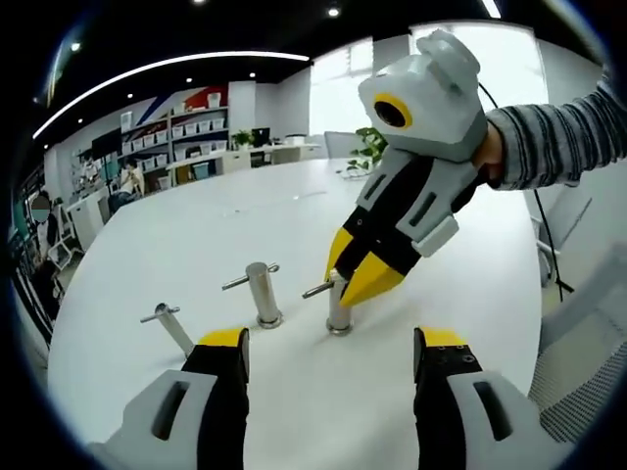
Guess how far the spot at pixel (500, 254) is from the lens.

Approximately 0.302 metres

For the spot at pixel (291, 340) and the spot at pixel (249, 121), whose distance to the camera is larger?

The spot at pixel (249, 121)

From where this photo was taken, how far away is the spot at pixel (206, 191)?

Approximately 0.650 metres

Determine the additional camera distance of the spot at pixel (324, 118) over the spot at pixel (404, 72).

Approximately 3.443 metres

how far away is the spot at pixel (429, 144) from the camera in this shot

Approximately 0.109 metres

